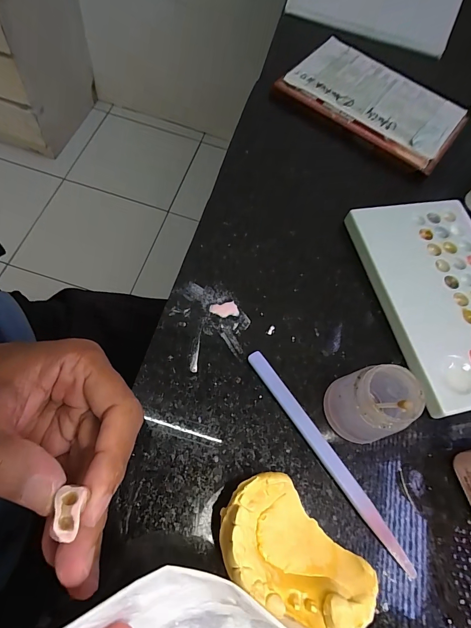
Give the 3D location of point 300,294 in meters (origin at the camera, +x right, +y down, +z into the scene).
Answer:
(0.043, -0.010, 0.231)

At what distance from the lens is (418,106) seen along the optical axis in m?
0.324

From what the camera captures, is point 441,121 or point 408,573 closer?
point 408,573

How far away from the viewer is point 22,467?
103mm

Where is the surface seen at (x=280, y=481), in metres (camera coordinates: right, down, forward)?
(0.020, 0.079, 0.147)

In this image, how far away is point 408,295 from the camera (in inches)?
9.17

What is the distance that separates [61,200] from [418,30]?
1.174 meters

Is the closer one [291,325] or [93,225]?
[291,325]

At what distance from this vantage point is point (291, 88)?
1.053ft

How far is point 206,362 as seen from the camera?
196 mm

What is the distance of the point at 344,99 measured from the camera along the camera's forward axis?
315 mm

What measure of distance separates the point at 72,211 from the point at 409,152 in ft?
4.205

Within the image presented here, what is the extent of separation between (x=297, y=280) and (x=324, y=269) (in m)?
0.022

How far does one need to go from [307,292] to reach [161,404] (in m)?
0.124

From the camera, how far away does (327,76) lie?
328 mm

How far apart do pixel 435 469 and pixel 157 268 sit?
1259 millimetres

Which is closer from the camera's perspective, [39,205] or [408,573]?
[408,573]

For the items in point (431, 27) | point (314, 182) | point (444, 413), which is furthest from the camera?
point (431, 27)

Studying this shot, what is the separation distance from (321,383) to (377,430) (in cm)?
4.4

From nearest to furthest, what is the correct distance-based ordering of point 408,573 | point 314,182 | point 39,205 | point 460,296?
point 408,573
point 460,296
point 314,182
point 39,205

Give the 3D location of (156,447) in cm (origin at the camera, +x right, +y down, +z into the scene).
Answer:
(-4.4, 7.4, 16.8)

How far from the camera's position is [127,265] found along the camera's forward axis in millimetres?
1384

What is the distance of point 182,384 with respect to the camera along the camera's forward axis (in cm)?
18.7
